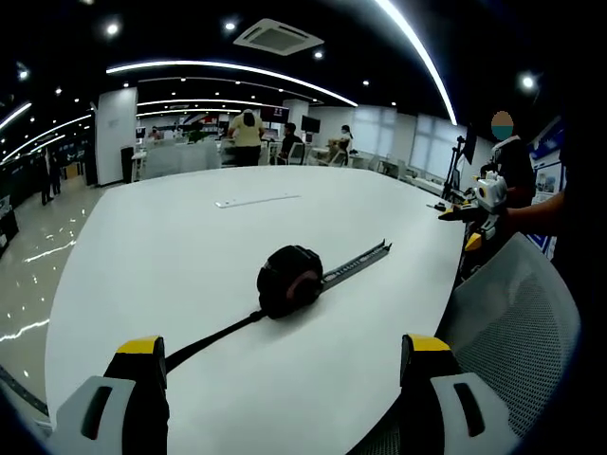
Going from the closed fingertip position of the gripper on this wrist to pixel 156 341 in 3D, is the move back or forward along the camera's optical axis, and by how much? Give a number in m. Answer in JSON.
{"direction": "back", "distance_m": 0.037}

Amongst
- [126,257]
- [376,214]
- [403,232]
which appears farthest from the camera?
[376,214]

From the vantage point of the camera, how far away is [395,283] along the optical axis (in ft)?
1.102

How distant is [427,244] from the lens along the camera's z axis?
510 mm

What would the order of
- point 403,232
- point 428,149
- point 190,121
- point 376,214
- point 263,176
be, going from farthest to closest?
point 190,121 > point 428,149 > point 263,176 > point 376,214 > point 403,232

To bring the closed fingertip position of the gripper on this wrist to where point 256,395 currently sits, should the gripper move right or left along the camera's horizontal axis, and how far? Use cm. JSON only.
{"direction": "left", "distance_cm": 4.0}

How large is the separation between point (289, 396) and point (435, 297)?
12.51 inches

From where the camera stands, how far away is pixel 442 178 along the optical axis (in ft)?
14.517

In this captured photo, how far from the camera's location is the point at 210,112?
5.461m

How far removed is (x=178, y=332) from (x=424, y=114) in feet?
23.409

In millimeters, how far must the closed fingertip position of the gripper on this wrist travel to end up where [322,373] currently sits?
114

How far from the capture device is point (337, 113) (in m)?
6.305

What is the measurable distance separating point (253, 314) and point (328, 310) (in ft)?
0.341

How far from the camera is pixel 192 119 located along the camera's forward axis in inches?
206.51

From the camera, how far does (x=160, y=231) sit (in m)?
0.395

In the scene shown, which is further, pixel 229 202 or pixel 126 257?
pixel 229 202

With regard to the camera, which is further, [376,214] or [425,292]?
[376,214]

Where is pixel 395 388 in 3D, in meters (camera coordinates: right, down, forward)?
(0.117, 0.169, 0.163)

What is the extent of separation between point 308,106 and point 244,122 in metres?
5.198

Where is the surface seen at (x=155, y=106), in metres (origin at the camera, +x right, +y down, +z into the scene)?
(-4.681, -4.559, 4.467)

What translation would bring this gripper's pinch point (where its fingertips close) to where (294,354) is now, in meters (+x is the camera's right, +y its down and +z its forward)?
(-0.002, 0.071, 0.090)

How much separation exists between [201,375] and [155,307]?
0.406 feet

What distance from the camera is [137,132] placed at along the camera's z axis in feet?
12.992

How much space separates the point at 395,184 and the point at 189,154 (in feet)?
5.008

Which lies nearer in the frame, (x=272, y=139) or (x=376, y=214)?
(x=376, y=214)

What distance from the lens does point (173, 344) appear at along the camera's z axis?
0.184m

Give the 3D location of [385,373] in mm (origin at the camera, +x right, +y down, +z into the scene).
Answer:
(109, 156, 183)
